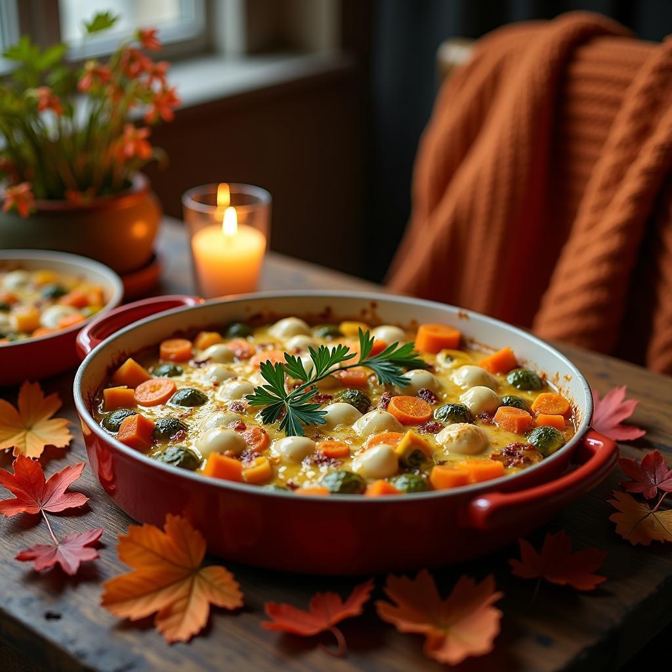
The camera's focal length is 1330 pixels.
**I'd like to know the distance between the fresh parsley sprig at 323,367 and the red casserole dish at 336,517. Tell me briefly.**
Somewhere around 152 mm.

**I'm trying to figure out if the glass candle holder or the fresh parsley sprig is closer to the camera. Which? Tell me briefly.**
The fresh parsley sprig, it seems.

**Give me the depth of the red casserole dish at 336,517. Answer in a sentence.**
I'd estimate 687 mm.

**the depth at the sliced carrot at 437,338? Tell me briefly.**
About 901 mm from the camera.

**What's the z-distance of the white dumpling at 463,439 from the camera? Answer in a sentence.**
The white dumpling at 463,439 sits about 779 mm away.

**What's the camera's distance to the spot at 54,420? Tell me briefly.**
868 mm or so.

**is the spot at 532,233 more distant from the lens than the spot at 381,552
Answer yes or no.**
Yes.

